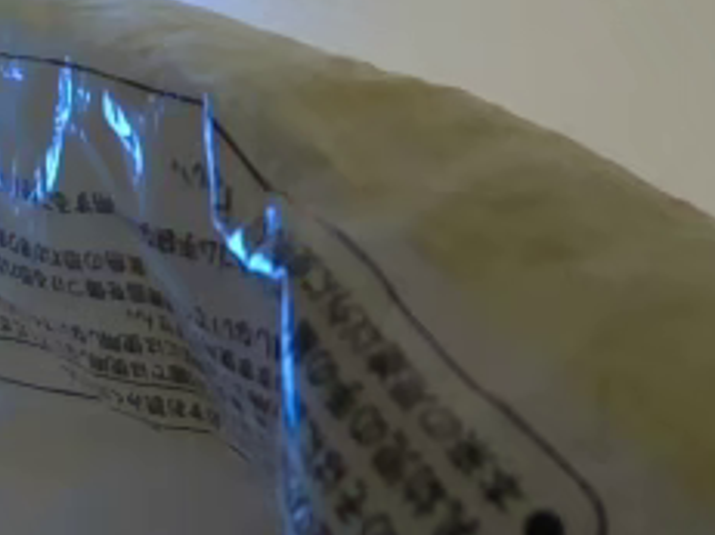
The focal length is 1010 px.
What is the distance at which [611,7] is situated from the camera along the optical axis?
211mm

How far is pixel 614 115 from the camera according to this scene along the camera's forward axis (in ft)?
0.729

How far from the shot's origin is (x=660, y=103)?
21.9cm

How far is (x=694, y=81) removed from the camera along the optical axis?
0.215 m

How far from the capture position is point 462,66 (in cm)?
22.4

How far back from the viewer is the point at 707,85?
215 mm
